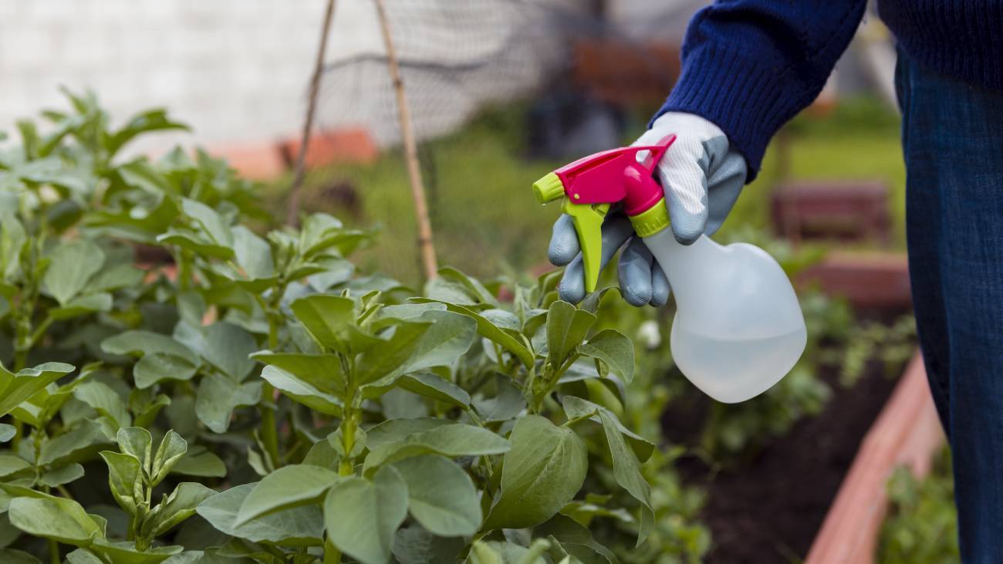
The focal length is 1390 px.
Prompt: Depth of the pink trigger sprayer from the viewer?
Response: About 94.8 cm

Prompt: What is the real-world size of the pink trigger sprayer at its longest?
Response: About 20.1 cm

